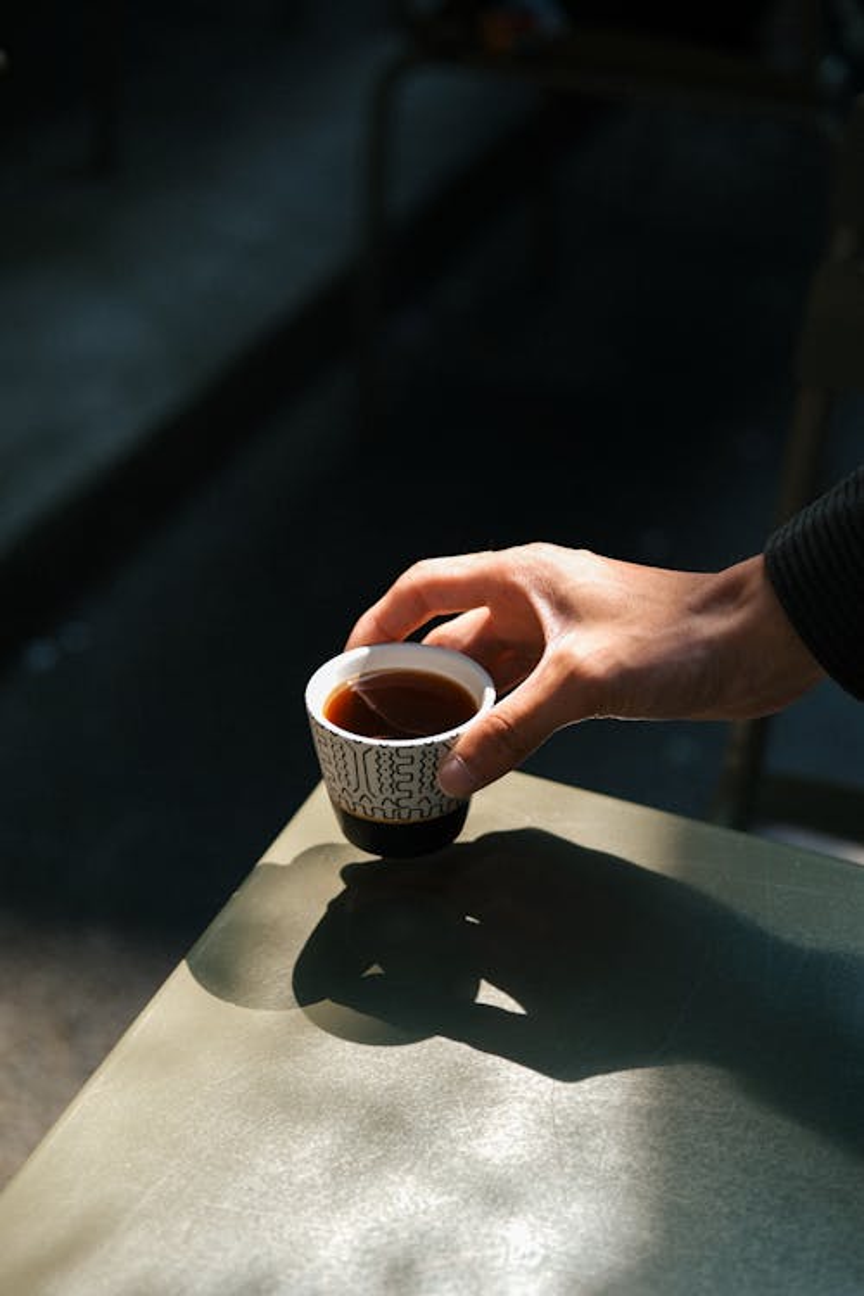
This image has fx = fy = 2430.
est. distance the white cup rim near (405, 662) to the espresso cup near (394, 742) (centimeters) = 7
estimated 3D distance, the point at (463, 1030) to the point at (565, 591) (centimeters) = 19
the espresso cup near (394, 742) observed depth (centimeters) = 87
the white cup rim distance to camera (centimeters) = 93
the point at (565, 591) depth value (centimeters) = 94
